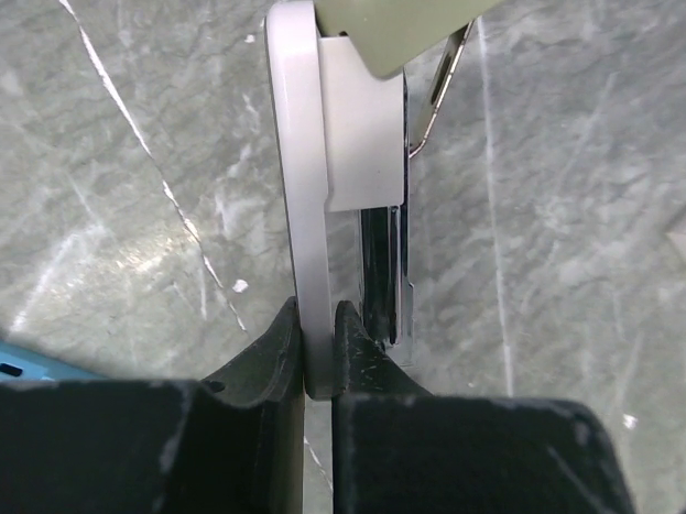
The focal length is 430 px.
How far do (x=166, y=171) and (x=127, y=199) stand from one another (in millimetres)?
23

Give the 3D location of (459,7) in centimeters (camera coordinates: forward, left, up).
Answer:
(7.9, -2.2, 4.6)

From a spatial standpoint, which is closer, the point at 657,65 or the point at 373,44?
the point at 373,44

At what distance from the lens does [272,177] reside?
0.21 metres

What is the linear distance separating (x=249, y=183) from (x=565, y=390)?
213mm

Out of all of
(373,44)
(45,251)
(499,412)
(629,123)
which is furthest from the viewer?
(629,123)

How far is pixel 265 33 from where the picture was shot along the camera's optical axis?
0.09 meters

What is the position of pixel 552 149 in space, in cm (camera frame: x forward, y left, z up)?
(24.5, -12.0, 6.2)

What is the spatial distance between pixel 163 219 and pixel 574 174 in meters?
0.23

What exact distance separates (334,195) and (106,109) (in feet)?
0.52

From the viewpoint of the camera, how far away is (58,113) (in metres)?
0.20

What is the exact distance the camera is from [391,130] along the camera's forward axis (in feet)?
0.30

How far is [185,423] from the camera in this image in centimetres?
3.3

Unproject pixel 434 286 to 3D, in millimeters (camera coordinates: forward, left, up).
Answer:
(232, -49, -16)

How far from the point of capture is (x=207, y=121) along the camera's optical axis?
0.21m

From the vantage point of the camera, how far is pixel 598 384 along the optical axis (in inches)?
9.98

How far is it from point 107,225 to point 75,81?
0.07m

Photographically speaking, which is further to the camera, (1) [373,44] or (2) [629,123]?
(2) [629,123]

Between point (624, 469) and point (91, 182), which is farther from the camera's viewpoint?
point (624, 469)

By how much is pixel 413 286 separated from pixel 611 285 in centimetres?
12.5

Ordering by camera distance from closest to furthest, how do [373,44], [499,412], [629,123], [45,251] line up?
[499,412] → [373,44] → [45,251] → [629,123]

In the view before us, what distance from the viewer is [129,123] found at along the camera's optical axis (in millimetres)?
201

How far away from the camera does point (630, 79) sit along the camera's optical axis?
0.25 metres
